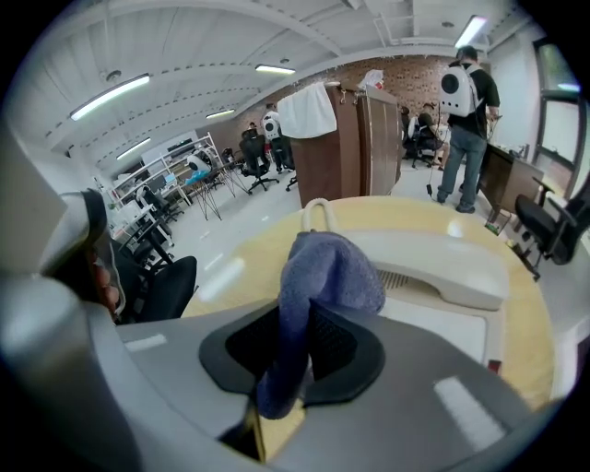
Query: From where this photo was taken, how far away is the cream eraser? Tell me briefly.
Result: The camera can't see the cream eraser from here.
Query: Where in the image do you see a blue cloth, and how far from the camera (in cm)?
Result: (319, 276), 9.6 cm
